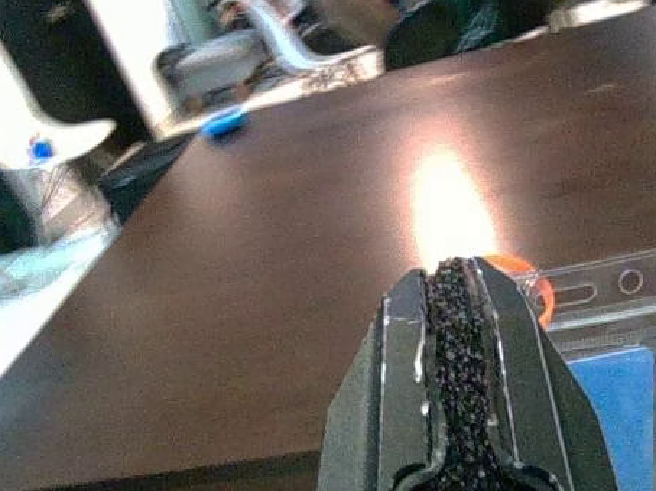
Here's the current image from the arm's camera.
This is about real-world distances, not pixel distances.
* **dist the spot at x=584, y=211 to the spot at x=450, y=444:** 36.6 centimeters.
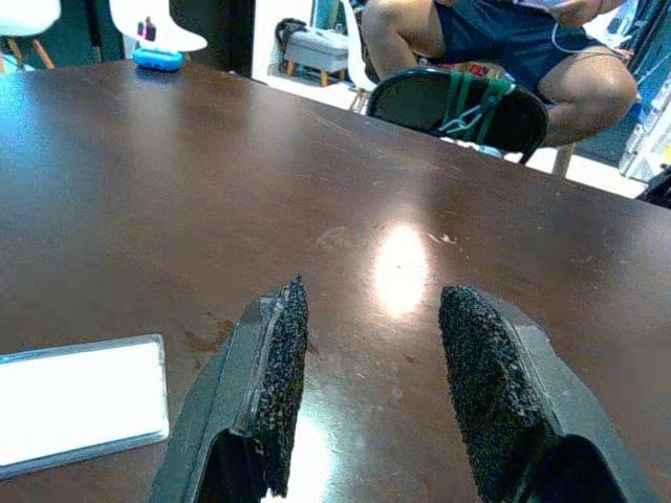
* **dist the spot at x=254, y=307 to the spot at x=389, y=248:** 25.3 centimeters.
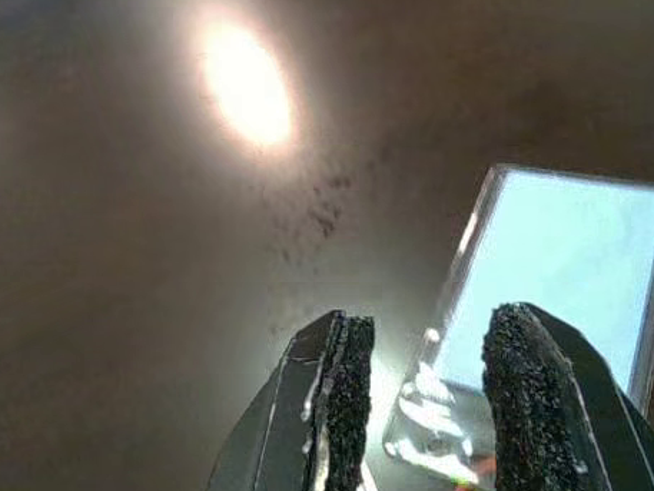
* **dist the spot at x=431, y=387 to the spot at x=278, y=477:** 10.1 centimeters.
